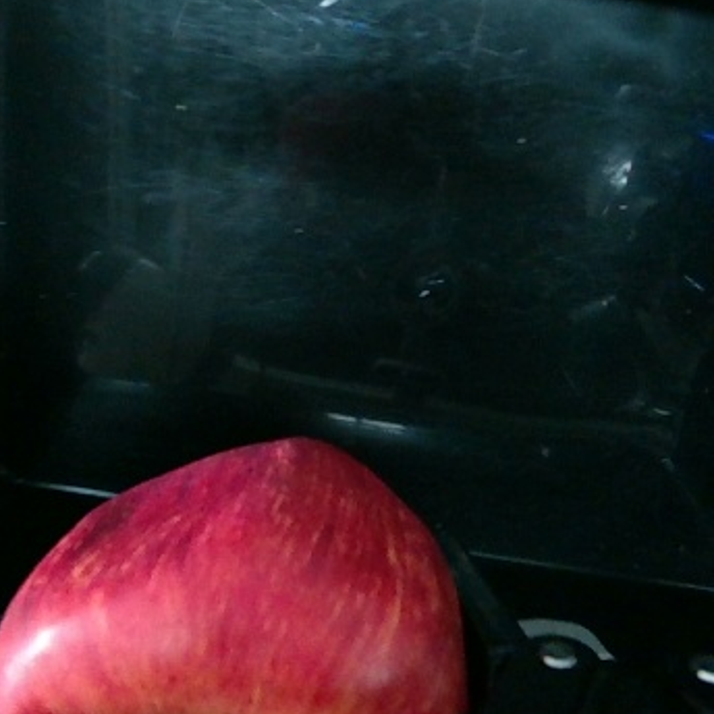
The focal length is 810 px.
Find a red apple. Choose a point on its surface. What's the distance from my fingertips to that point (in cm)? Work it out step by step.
Where the fingertips would meet: pixel (271, 568), depth ≈ 16.4 cm
Red apple: pixel (235, 600), depth ≈ 9.5 cm
Ahead = object depth − fingertip depth = 9.5 − 16.4 = -6.9 cm
Right of the fingertips ≈ 0.0 cm
Down from the fingertips ≈ -2.2 cm
Straight-line distance = √(ahead² + right² + down²) = √((-6.9)² + 0.0² + (-2.2)²) = 7.2 cm
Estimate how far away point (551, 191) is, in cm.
25.7
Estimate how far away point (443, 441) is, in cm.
29.4
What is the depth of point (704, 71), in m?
0.240
